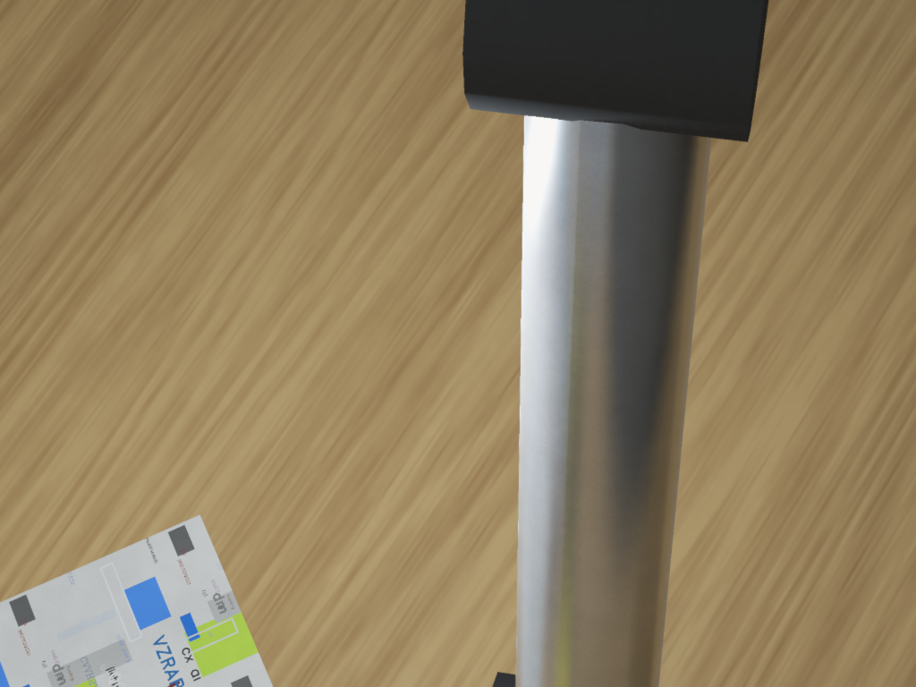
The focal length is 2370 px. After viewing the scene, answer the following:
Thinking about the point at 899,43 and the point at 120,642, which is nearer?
the point at 120,642

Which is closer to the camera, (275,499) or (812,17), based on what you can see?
(275,499)

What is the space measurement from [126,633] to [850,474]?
0.326 m

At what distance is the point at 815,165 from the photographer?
1108 mm

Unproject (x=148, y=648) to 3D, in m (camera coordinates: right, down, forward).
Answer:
(-0.135, 0.133, 1.037)

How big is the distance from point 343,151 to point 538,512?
1.446ft

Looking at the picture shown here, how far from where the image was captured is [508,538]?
104.6 cm

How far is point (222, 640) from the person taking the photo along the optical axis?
3.400ft

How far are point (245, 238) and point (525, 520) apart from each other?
0.413 meters

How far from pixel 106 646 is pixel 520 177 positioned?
0.950 feet

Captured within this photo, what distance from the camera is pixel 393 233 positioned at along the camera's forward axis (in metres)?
1.109

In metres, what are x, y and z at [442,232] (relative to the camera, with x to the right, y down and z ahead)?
(-0.007, -0.052, 1.108)

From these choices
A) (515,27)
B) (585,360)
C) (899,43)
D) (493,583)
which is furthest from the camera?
(899,43)

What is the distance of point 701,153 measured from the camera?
0.613 metres

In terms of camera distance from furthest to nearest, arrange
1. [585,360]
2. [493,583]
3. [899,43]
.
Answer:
[899,43], [493,583], [585,360]

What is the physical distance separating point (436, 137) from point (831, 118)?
187mm

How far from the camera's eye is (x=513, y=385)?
3.526 feet

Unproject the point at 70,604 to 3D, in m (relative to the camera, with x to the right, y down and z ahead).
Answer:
(-0.171, 0.115, 1.048)

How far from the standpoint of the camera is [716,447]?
105.6 cm

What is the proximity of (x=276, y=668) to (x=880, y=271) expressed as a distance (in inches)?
12.89

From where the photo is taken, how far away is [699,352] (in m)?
1.075

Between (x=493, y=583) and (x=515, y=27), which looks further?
(x=493, y=583)

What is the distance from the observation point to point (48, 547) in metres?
1.059
